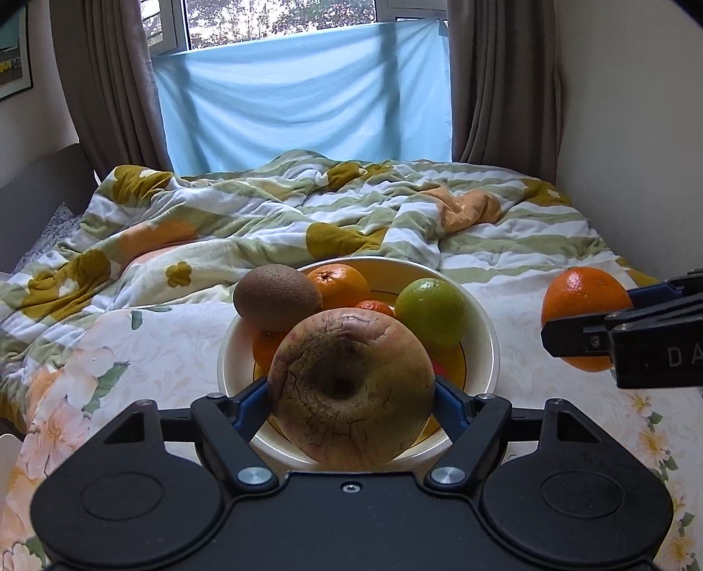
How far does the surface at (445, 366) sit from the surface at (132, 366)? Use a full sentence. Between the surface at (132, 366) and the surface at (445, 366), the distance is 10.9 inches.
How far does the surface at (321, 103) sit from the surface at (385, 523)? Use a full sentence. Between the surface at (385, 523) and the surface at (321, 103), the distance is 56.6 inches.
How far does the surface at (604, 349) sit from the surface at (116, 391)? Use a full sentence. Between the surface at (116, 391) and the surface at (604, 349), the distance is 13.5 inches.
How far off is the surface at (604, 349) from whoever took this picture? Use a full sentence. The depth of the surface at (604, 349) is 3.8 inches.
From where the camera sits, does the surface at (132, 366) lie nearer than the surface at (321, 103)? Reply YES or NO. YES
